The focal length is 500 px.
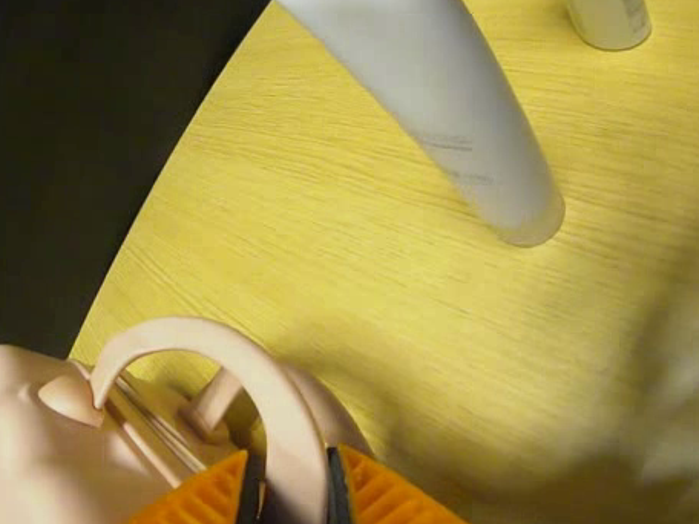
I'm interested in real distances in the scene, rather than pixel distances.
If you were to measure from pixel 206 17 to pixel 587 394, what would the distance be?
42.0 cm

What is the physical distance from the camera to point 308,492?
105mm

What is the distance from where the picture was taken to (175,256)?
346 millimetres

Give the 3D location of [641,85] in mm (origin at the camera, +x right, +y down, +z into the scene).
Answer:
(160, -105, 210)

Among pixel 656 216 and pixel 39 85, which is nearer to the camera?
pixel 656 216

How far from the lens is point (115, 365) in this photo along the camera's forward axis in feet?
0.505

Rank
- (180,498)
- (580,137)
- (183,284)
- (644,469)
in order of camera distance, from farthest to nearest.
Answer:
(183,284)
(580,137)
(644,469)
(180,498)

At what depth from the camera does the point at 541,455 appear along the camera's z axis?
17.9 cm

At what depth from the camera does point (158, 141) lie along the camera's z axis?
14.86 inches

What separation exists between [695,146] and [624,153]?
4.0 centimetres

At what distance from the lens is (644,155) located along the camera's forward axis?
7.89 inches

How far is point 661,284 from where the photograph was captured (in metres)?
0.179

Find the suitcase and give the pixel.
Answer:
[255, 408]

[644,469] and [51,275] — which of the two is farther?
[51,275]

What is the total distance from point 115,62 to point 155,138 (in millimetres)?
84

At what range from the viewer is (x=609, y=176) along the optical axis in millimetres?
207

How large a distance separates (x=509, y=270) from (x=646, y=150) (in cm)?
9.8

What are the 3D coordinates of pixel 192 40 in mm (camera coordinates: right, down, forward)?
(-131, -217, 361)
